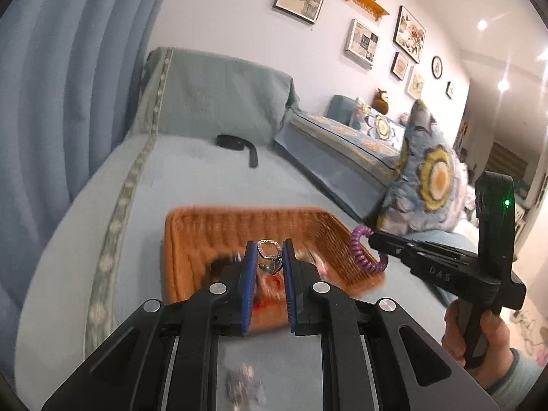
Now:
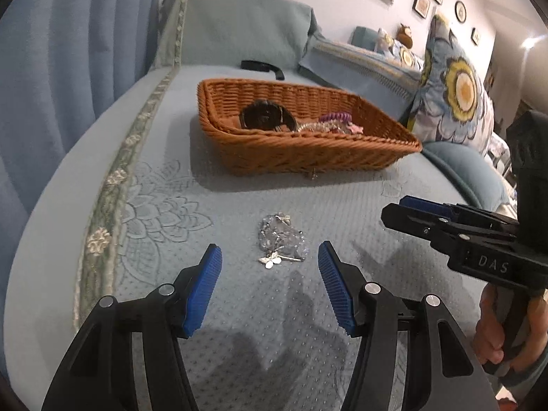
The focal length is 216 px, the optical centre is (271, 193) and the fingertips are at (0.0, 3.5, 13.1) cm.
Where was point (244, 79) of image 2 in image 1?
[212, 209]
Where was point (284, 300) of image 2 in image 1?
out of view
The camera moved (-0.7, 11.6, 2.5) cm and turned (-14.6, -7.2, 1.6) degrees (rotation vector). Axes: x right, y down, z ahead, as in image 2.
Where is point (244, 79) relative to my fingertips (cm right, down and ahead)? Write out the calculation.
Same point in image 1: (212, 209)
Lens distortion: too large to triangulate
Depth by eye ≈ 29.1 cm
Right of the camera ≈ -4.0 cm
Down from the camera ≈ -17.2 cm
From the fingertips = (right, down, depth) - fingertips = (-4.0, -17.2, 29.1) - (0.0, 3.5, 13.1) = (-4.0, -20.7, 16.0) cm
Between the fingers? no
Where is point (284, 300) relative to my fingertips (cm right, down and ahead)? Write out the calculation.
Same point in image 1: out of view, so can't triangulate
Depth by eye ≈ 13.2 cm
Right of the camera ≈ 0.9 cm
Down from the camera ≈ 7.2 cm
From the fingertips = (right, down, depth) - fingertips = (0.9, 7.2, 13.2) - (0.0, 3.5, 13.1) = (0.9, 3.7, 0.1) cm
Between the fingers? no
